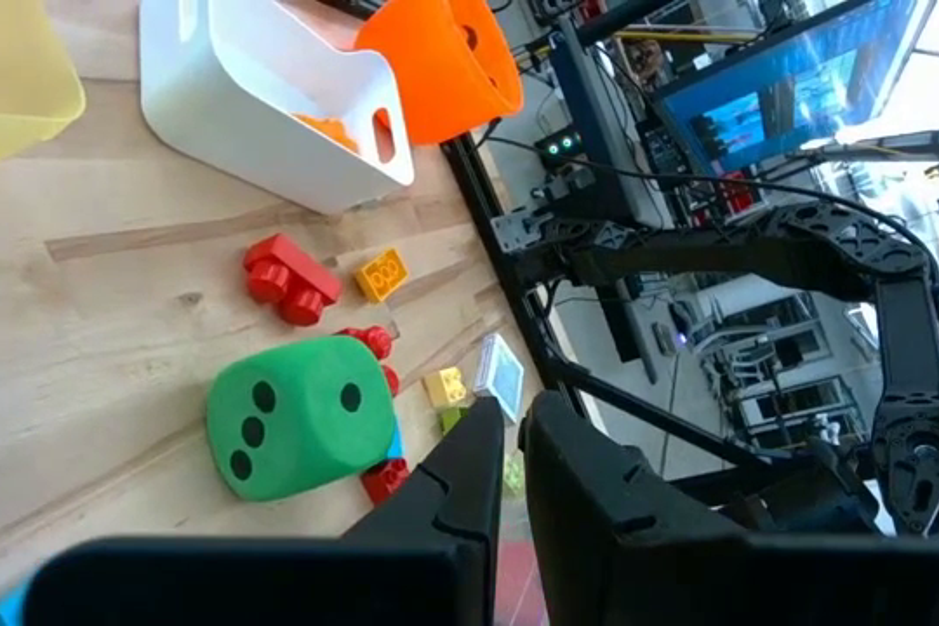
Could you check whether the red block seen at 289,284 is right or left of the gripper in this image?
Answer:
Left.
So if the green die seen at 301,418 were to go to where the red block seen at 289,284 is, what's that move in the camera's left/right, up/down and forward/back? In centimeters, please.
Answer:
Left: 3.7 cm, then up: 7.5 cm, then forward: 10.2 cm.
